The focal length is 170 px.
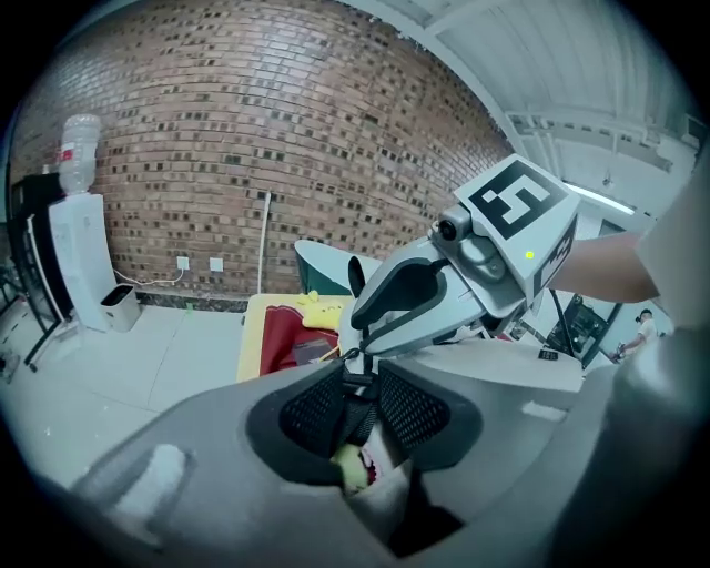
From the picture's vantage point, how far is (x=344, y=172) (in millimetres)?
957

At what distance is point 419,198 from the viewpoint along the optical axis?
1252 mm

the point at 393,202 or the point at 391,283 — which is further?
the point at 393,202

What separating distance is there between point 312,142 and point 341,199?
394mm

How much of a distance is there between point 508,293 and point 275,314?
26.3 cm

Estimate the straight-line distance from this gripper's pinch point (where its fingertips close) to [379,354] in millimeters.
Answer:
19

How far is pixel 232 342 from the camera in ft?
2.952

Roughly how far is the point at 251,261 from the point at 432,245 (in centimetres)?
116.7

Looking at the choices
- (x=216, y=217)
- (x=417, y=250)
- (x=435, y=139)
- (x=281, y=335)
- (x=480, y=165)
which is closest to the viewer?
(x=417, y=250)

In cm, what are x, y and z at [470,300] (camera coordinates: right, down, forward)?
(7.8, 1.3, 10.3)

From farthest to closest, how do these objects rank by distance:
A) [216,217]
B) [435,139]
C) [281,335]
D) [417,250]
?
1. [435,139]
2. [216,217]
3. [281,335]
4. [417,250]

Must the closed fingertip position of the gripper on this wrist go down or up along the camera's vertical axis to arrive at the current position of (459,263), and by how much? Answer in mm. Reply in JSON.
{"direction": "up", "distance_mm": 67}

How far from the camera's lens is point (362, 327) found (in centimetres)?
15.8

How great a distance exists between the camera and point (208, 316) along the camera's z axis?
3.187 ft

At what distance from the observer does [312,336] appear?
21.6 centimetres

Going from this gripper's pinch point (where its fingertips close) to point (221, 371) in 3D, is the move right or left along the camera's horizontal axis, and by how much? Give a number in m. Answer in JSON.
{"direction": "left", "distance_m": 0.776}

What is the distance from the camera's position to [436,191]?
127.8cm

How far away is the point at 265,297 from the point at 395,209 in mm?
1201

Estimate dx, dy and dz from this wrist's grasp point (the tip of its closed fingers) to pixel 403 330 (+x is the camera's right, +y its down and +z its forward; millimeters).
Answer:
(26, -17, 11)

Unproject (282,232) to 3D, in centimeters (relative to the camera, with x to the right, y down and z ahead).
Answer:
(-48.6, -31.4, 100.1)

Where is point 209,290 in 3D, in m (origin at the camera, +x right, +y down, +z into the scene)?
(-1.061, 0.064, 0.964)

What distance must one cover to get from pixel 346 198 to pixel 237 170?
687 millimetres

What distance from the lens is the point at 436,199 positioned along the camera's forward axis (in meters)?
1.316

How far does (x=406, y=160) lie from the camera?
1053mm

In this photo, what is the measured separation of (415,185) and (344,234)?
69.4cm

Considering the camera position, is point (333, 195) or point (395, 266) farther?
point (333, 195)

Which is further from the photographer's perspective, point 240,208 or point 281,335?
point 240,208
